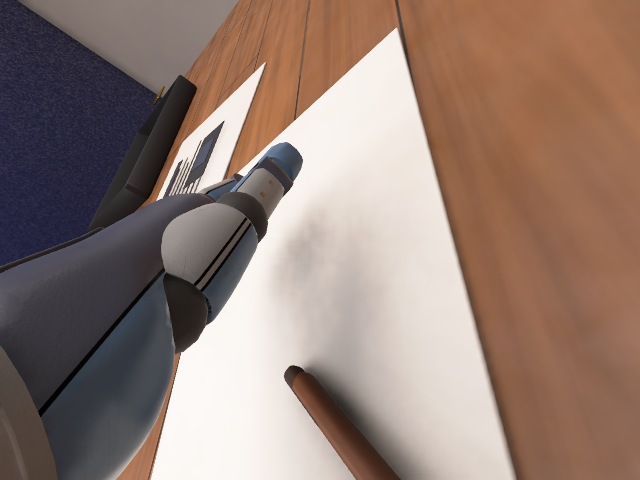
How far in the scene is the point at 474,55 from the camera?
177 millimetres

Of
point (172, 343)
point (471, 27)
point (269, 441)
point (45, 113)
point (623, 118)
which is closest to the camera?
point (172, 343)

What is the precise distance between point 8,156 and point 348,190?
1496 millimetres

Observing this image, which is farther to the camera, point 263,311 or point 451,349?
point 263,311

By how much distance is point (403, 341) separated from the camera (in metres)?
0.132

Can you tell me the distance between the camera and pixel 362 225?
0.178m

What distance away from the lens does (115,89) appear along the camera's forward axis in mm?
1618

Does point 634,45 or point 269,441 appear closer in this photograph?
point 634,45

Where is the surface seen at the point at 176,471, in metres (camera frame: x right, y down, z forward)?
(-0.082, 0.132, 0.204)

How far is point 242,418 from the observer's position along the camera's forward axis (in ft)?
0.595

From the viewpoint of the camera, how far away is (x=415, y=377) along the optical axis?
123 mm

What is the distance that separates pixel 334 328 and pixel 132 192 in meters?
0.603

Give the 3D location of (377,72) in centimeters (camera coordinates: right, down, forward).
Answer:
(3.8, -11.0, 23.4)

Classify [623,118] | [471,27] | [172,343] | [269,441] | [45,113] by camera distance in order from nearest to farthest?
[172,343]
[623,118]
[269,441]
[471,27]
[45,113]

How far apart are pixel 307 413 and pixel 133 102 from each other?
187.7 cm

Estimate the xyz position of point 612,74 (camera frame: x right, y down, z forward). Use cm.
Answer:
(9.9, -5.6, 12.1)

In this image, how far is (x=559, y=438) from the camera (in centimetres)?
9.1

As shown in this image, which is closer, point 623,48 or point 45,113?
point 623,48

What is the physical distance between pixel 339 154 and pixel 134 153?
87.2cm

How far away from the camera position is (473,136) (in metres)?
0.154

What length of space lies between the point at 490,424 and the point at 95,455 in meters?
0.096

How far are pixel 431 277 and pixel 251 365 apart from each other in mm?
113

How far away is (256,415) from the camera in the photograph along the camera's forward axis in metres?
0.175
